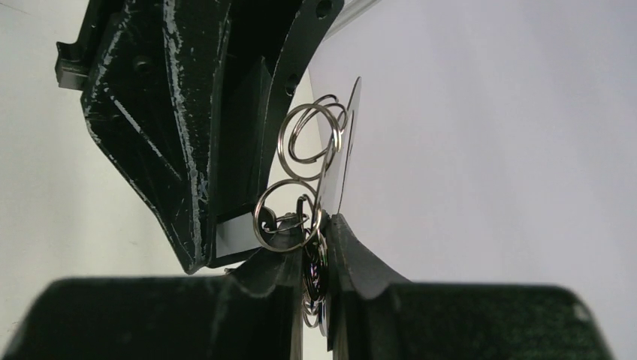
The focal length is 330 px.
Which is the far one, point (564, 151) or point (283, 285)? -> point (564, 151)
Let me know the depth of point (22, 214). Report lengths in cm. No need to be exact. Number only. -> 37
Point (487, 224) is how far from the camera in cm? No need to be exact. Number only. -> 62
Could you estimate how far point (610, 38) is from the camera in cm? No need to be exact. Number only. -> 54
Point (459, 130) is how far from the camera in cm? No need to be exact. Number only. -> 67
Point (319, 37) — depth in cm? No need to be exact. Number only. -> 15
For the log: distance between point (487, 224) and point (610, 38) in cm? No need to be exact. Number only. -> 37
